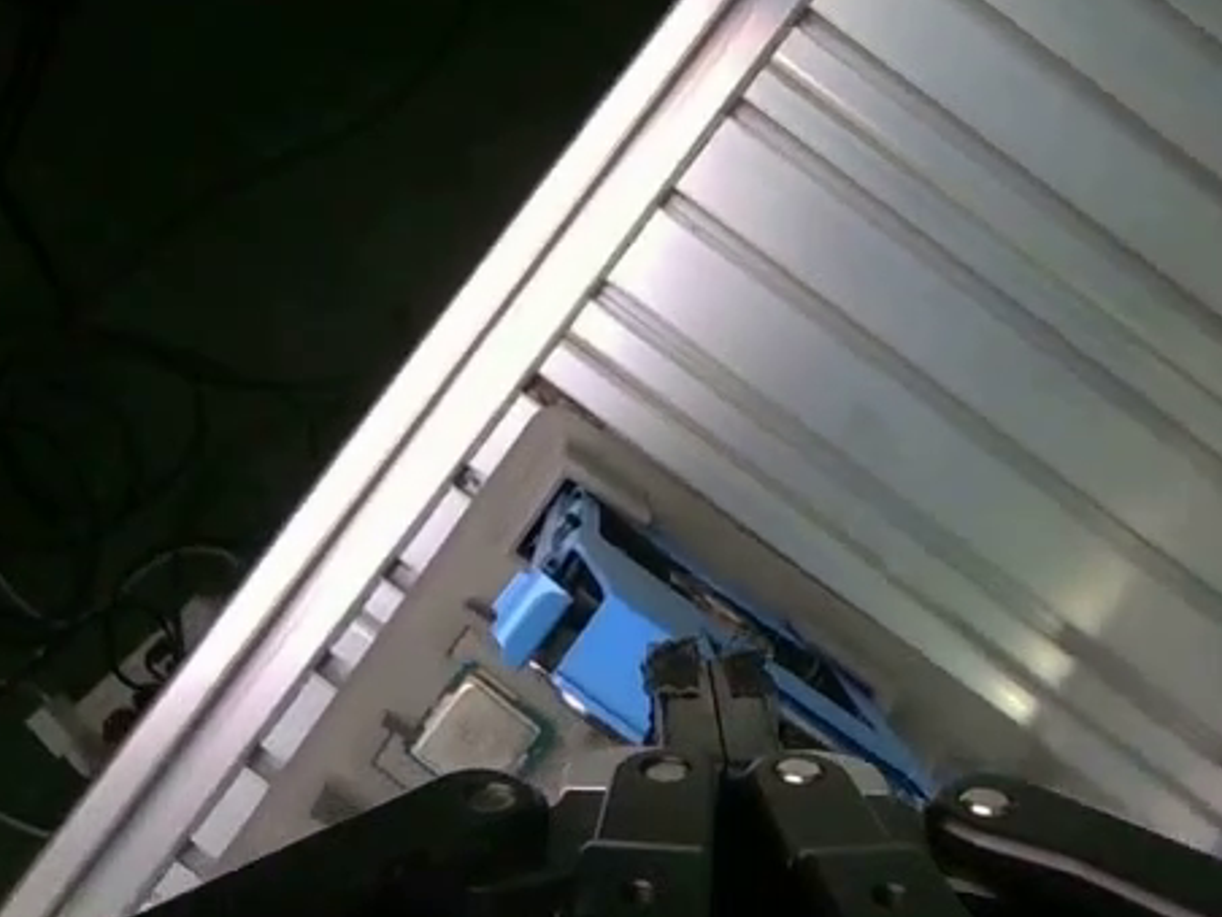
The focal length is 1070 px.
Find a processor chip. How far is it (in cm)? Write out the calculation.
Position in the image: (474, 731)
Edges: (434, 709), (521, 767)
Size in the image = √((521 − 434)² + (767 − 709)²) = 105 px
Real size ≈ 3.4 cm
Distance from the camera = focal length × real size / size in the image = 1070 × 3.4 / 105 = 34.6 cm
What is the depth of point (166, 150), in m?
1.19
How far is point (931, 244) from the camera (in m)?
0.37
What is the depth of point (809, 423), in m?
0.37
